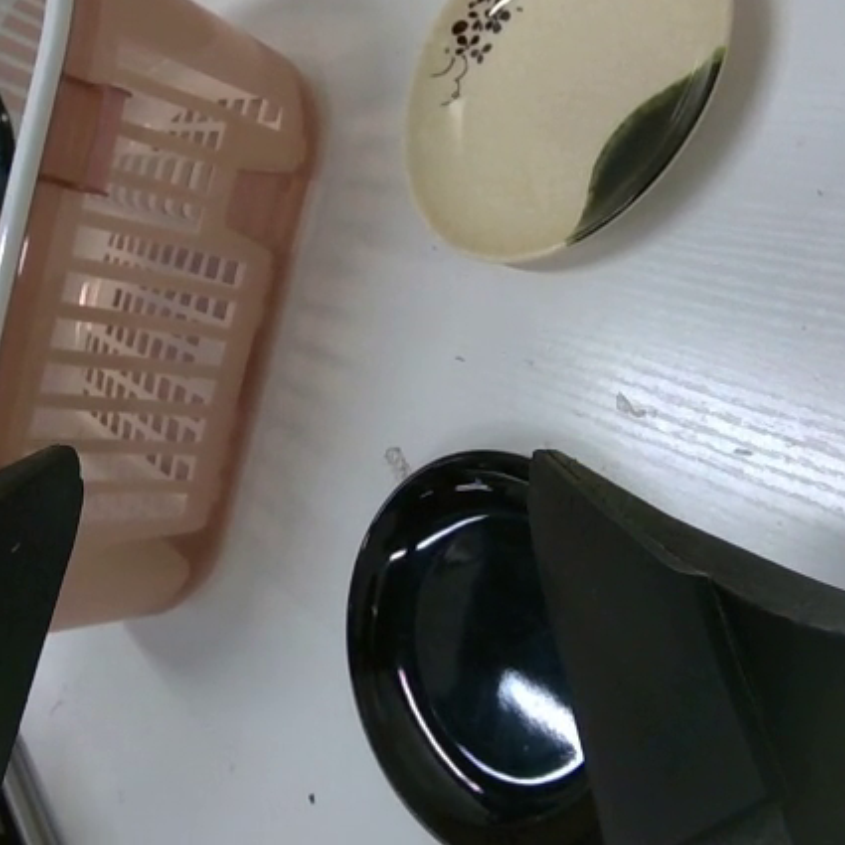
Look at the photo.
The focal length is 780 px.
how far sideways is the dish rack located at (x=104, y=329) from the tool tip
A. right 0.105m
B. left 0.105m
B

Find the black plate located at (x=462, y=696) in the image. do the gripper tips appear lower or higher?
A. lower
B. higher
B

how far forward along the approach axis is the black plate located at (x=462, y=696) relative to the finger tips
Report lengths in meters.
0.016m

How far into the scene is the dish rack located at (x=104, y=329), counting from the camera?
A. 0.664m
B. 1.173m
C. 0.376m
C

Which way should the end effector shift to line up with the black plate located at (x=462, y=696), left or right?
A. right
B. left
A

